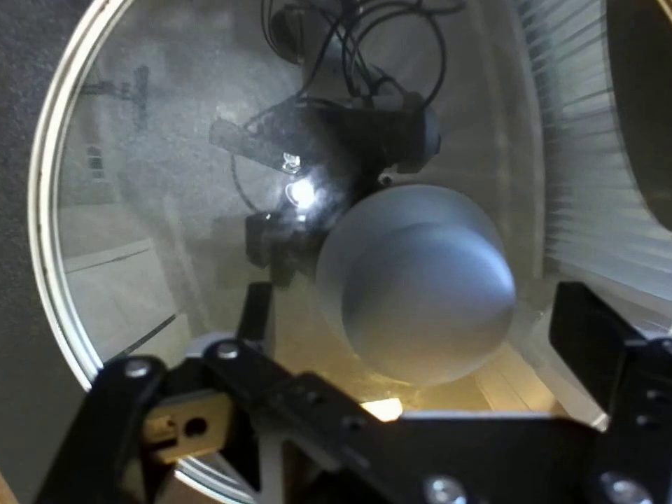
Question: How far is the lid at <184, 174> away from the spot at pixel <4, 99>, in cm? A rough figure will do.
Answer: 7 cm.

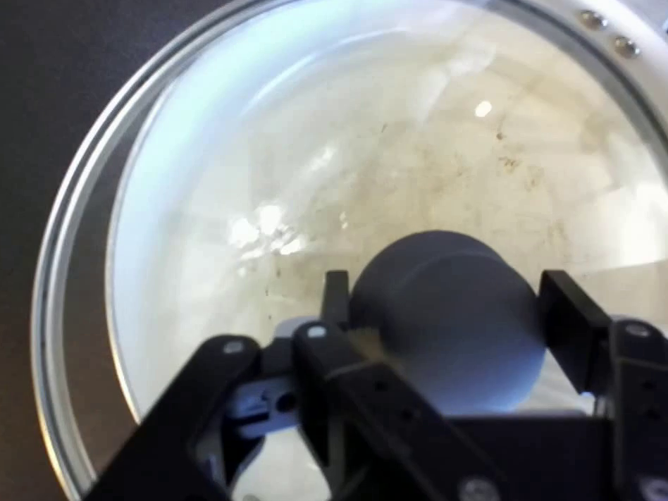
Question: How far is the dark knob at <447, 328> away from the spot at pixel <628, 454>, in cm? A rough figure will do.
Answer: 8 cm.

